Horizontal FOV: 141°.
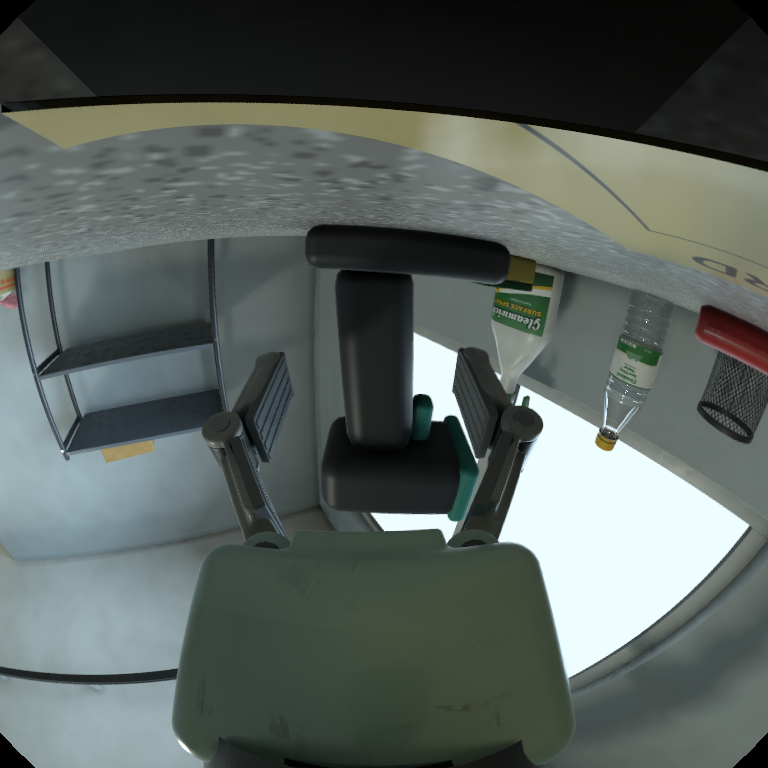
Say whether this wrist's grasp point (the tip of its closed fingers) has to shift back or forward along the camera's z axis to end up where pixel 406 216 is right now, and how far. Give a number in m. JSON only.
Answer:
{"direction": "back", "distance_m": 0.062}

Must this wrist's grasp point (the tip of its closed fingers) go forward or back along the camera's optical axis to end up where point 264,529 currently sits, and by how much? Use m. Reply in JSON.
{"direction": "back", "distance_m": 0.062}

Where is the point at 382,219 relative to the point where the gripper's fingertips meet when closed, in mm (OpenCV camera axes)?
(5, -50, -48)

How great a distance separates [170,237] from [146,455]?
1653 millimetres

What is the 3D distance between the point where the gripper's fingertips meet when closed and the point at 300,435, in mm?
1712

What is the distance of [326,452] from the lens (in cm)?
18.3

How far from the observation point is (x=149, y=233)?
9.0 centimetres

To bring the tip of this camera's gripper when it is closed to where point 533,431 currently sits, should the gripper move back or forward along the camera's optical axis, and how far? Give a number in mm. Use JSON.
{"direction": "back", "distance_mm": 44}

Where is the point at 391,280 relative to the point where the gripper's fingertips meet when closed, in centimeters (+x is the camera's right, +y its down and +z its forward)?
(0.9, -4.7, 0.5)

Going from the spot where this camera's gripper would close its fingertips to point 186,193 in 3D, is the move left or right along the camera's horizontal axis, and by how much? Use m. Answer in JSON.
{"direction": "left", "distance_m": 0.024}

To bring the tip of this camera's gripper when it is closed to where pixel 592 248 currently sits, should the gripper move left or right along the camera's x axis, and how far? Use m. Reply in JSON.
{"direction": "right", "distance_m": 0.058}

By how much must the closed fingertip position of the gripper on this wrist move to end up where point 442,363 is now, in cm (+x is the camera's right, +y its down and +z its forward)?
(17.1, -5.7, 73.8)

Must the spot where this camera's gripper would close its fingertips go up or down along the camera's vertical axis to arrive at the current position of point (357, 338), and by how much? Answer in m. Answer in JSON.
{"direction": "up", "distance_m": 0.021}

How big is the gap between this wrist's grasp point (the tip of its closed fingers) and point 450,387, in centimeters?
75.1

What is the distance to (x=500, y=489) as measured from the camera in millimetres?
77

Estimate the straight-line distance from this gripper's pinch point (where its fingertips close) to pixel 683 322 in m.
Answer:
0.458

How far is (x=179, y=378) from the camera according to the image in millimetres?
1253

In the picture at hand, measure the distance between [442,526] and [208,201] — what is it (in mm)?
1107

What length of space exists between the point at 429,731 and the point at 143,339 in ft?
4.573

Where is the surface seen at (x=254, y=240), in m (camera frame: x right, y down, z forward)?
(-0.572, -0.634, 1.200)
